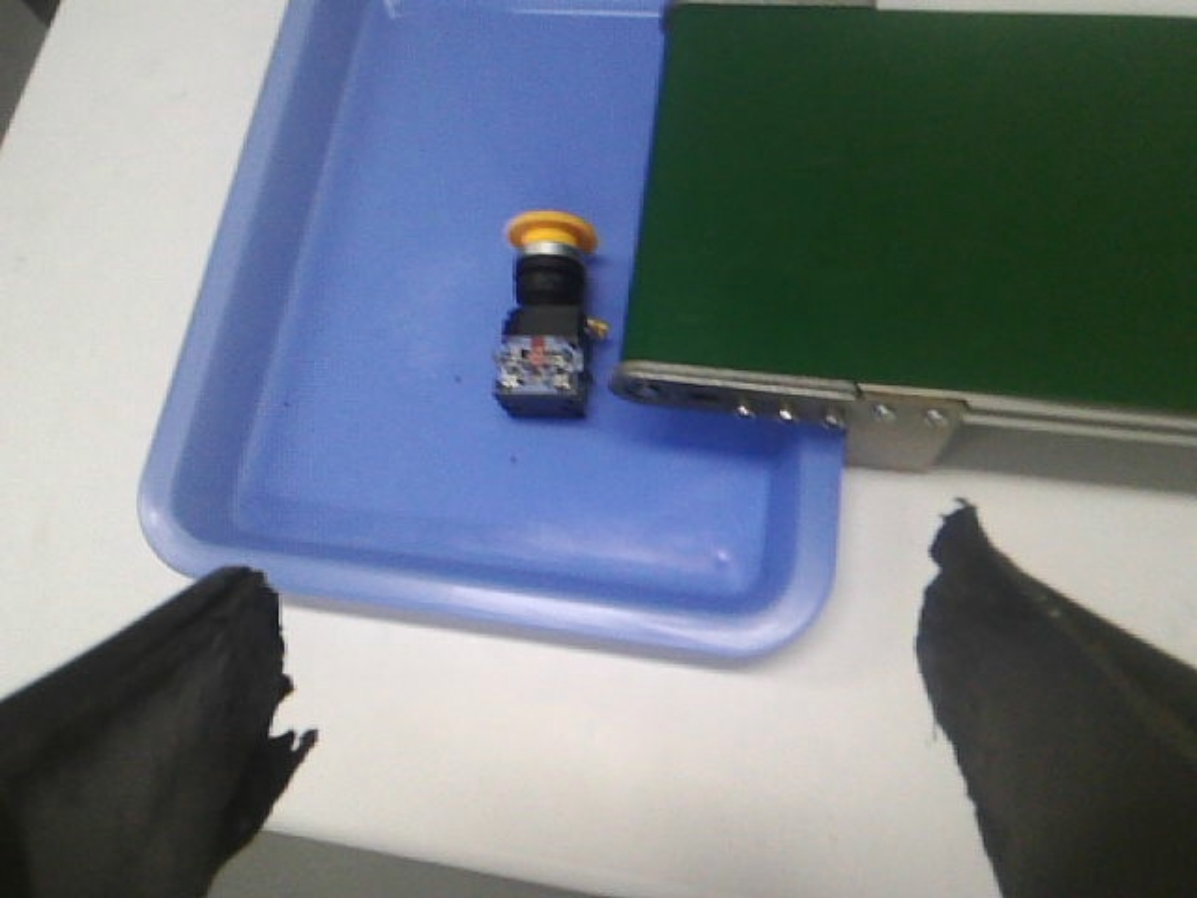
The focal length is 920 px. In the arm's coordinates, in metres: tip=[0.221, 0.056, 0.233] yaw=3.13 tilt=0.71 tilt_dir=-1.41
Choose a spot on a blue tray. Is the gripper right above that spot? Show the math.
Blue tray: pixel (339, 453)
Going straight down, the gripper lands at: (668, 716)
Offset right in the picture ≈ -0.136 m
Offset up in the picture ≈ 0.099 m
Picture right, in the arm's axes = (cos(yaw), sin(yaw)) = (cos(3.13), sin(3.13)) = (-1.000, 0.012)
Picture up, in the arm's axes = (-sin(yaw), cos(yaw)) = (-0.012, -1.000)
Move = offset right · picture right + offset up · picture up = -0.136 · (-1.000, 0.012) + 0.099 · (-0.012, -1.000) = (0.135, -0.101) m
New position = tip + move = (0.221, 0.056) + (0.135, -0.101) = (0.356, -0.045) m
Length of the move = √(0.135² + (-0.101)²) = 0.169 m
Lined up (within 0.02 m)? 0.169 ≥ 0.02, so no
